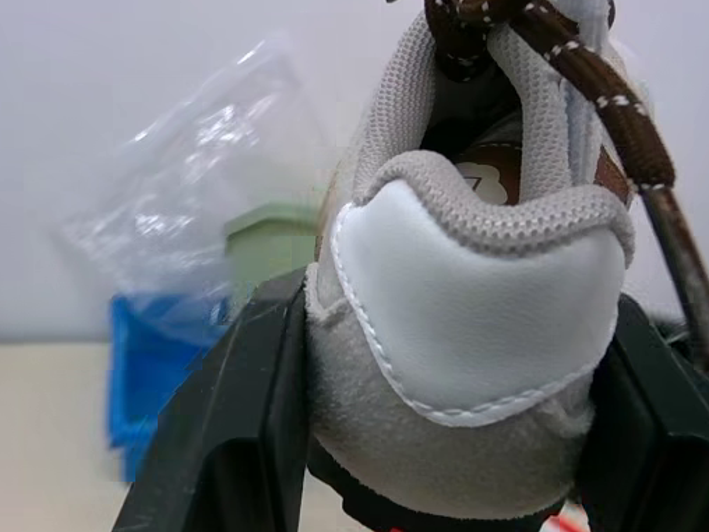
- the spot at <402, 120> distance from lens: 8.1 centimeters
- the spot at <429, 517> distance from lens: 8.3 centimeters
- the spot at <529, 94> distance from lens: 7.3 centimeters
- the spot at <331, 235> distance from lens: 7.7 centimeters
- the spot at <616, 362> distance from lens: 6.7 centimeters
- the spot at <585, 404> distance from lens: 7.0 centimeters
